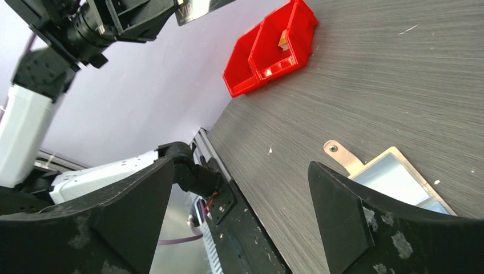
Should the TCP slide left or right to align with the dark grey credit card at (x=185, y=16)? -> left
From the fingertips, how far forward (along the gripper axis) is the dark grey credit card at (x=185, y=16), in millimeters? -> 219
